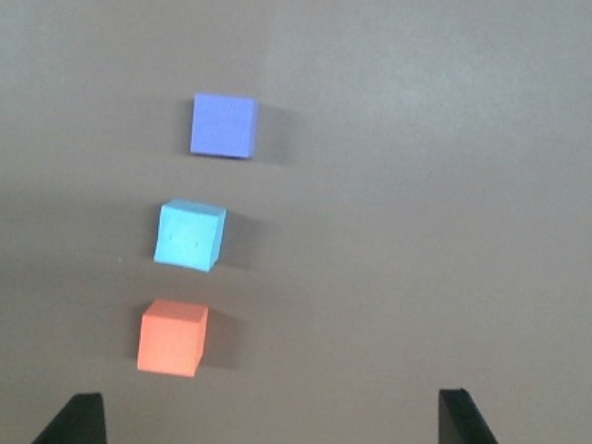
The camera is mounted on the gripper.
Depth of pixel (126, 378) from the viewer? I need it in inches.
26.9 in
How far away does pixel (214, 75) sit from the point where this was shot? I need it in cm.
62.2 cm
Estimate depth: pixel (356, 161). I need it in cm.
63.3 cm
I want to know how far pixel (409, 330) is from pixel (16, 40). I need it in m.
0.550 m
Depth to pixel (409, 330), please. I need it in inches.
26.1 in
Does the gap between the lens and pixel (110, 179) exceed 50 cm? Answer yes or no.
Yes
